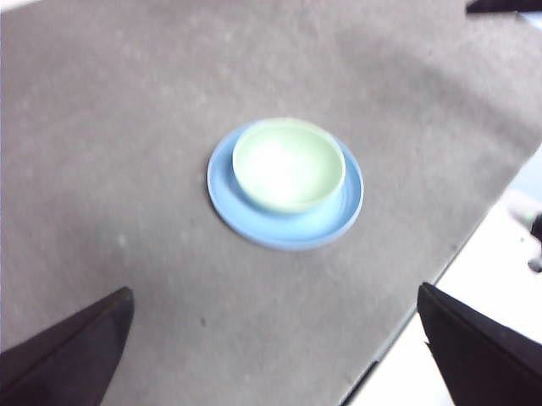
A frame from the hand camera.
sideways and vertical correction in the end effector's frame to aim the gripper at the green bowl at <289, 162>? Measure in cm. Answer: right by 1.5 cm, down by 6.0 cm
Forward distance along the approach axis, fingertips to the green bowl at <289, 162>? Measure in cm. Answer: approximately 40.3 cm
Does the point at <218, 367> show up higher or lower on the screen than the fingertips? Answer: lower
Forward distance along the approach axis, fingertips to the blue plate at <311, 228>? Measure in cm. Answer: approximately 32.5 cm
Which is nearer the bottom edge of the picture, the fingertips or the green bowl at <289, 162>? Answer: the fingertips
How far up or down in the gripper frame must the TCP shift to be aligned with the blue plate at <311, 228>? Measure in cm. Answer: down by 12.3 cm
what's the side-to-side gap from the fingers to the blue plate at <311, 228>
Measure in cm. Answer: right by 4.0 cm
